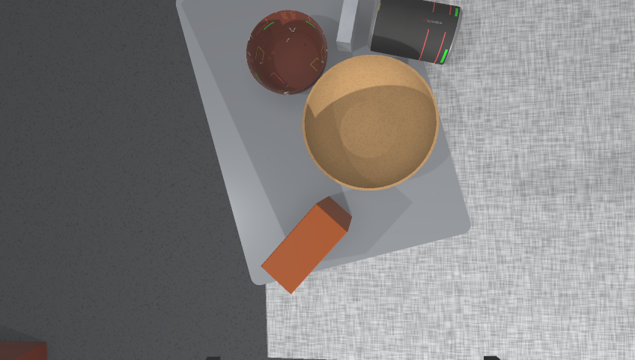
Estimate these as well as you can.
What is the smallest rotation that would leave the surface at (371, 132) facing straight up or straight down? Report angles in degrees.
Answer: Approximately 0 deg
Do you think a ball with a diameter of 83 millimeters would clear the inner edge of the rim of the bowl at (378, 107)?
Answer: Yes
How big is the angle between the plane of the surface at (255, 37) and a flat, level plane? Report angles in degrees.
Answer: Approximately 82 deg
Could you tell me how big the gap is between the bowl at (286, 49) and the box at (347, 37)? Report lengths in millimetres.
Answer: Approximately 14 millimeters
